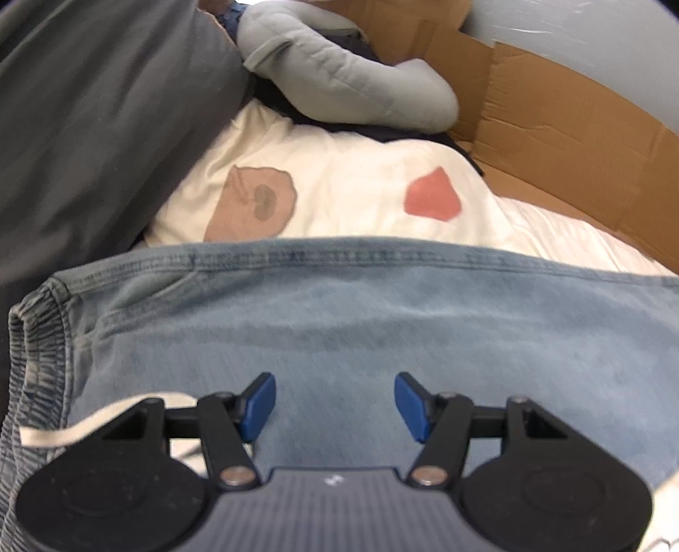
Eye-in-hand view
> Where along the depth axis is point (507, 63), counting from the camera in inches? A rough figure will do. Format: JSON
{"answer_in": 14}
> Depth of point (318, 185) from the viewer in inches? A rough figure will do. Format: JSON
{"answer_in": 11}
> How far back from point (608, 410) is point (243, 76) along the optical axis in inches? A rough figure will do. Format: JSON
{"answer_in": 4}
